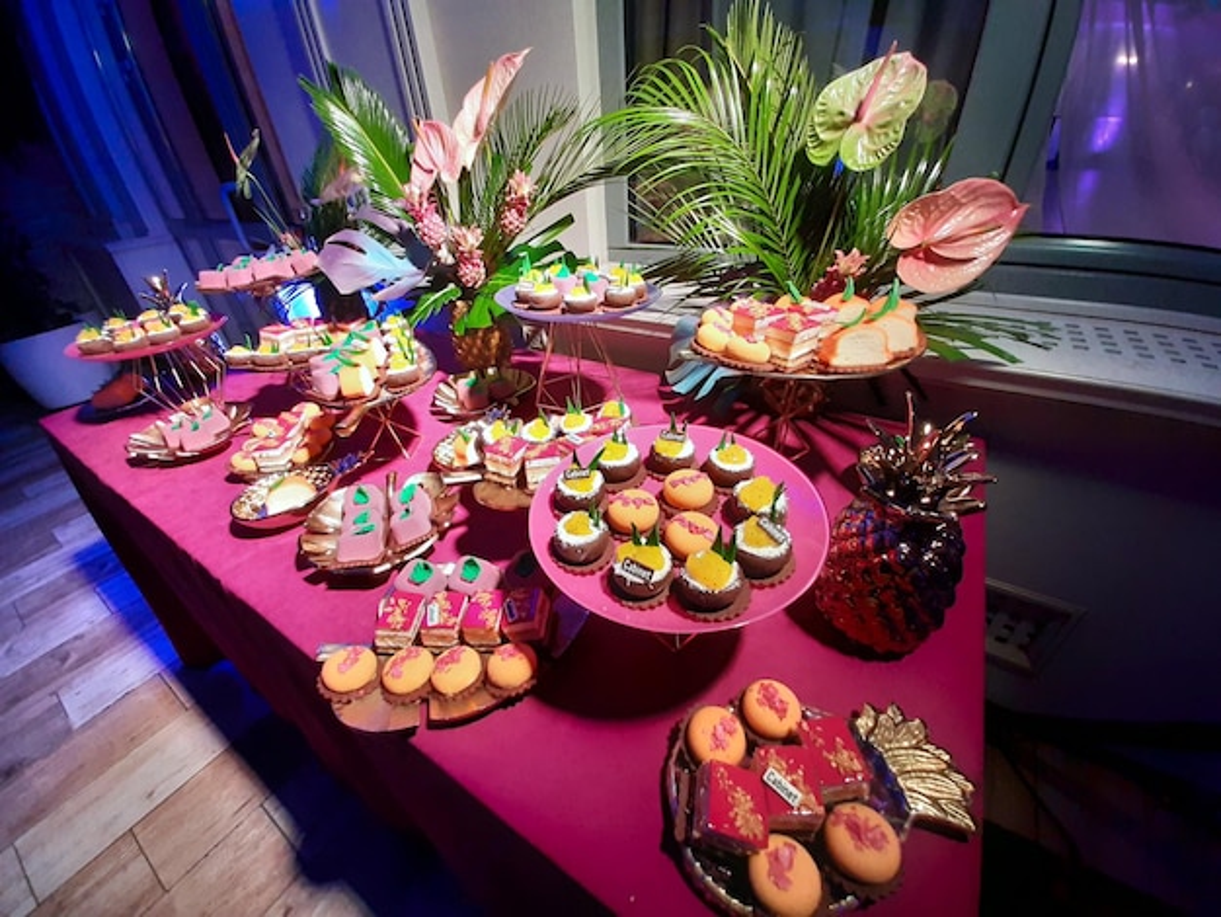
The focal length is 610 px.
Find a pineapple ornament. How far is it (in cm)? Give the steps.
Position in the image: (902, 537)
Endpoints: (865, 646), (962, 414)
Size in the image = sqrt((962 - 865)^2 + (646 - 414)^2) = 251 px
True size ≈ 25.0 cm
Distance from the camera = focal length * true size / size in the image = 610 * 25.0 / 251 = 60.8 cm
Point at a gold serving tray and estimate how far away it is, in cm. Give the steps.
Position in the image: (391, 558)
Endpoints: (299, 549), (457, 504)
Size in the image = sqrt((457 - 299)^2 + (549 - 504)^2) = 164 px
True size ≈ 22.1 cm
Distance from the camera = focal length * true size / size in the image = 610 * 22.1 / 164 = 82.2 cm
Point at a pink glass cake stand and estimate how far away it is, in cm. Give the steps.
Position in the image: (671, 613)
Endpoints: (539, 558), (827, 531)
Size in the image = sqrt((827 - 539)^2 + (558 - 531)^2) = 289 px
True size ≈ 28.1 cm
Distance from the camera = focal length * true size / size in the image = 610 * 28.1 / 289 = 59.3 cm
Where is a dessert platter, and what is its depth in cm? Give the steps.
Position in the image: (677, 529)
Endpoints: (529, 521), (826, 537)
Size in the image = sqrt((826 - 529)^2 + (537 - 521)^2) = 297 px
True size ≈ 30.4 cm
Distance from the camera = focal length * true size / size in the image = 610 * 30.4 / 297 = 62.4 cm
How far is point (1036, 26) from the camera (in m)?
0.899
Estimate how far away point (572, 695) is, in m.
0.636
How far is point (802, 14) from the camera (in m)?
1.070
